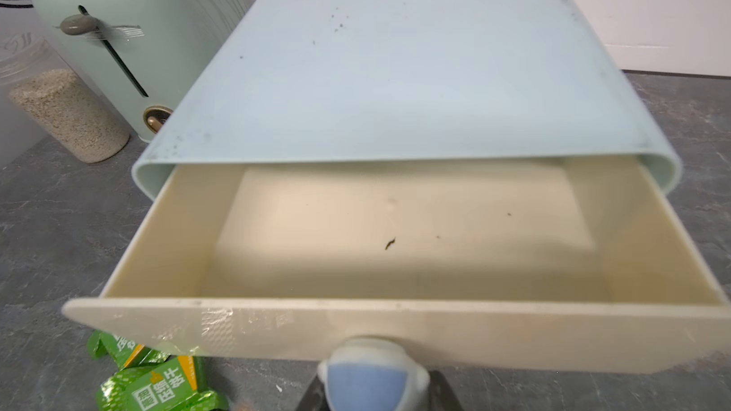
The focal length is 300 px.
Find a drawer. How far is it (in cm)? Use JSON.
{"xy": [529, 263], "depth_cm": 11.9}
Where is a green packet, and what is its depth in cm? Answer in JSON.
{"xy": [129, 353], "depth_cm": 21.5}
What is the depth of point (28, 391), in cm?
22.7
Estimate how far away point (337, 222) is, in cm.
13.9
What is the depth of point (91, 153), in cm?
36.9
